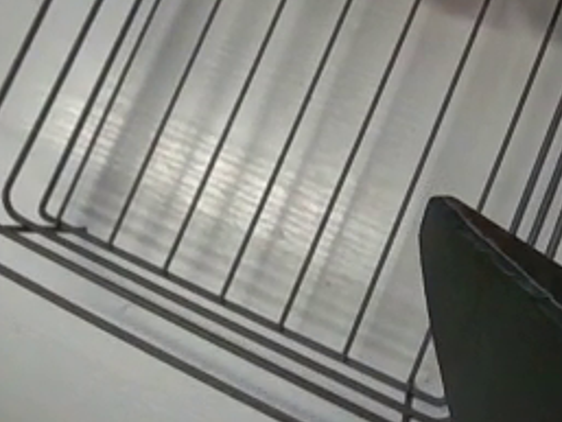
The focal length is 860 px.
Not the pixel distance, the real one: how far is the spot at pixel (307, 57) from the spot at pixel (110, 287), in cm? approximately 14.7 cm
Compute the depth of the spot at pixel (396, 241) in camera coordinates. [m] approximately 0.401 m
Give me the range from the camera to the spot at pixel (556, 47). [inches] approximately 15.7 in
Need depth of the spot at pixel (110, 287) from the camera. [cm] approximately 41.7 cm
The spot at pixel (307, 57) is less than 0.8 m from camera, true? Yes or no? yes
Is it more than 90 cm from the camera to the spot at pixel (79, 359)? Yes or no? no
